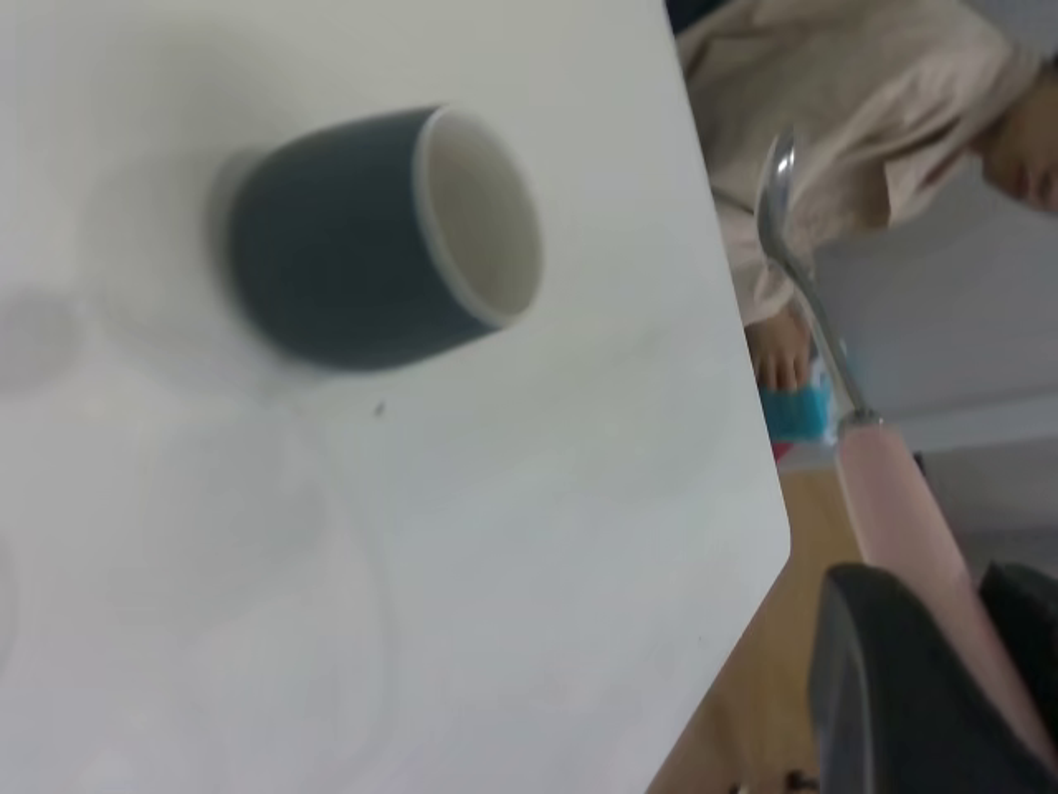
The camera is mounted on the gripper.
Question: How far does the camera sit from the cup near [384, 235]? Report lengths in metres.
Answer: 0.328 metres

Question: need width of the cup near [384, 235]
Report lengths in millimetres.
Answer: 112 millimetres

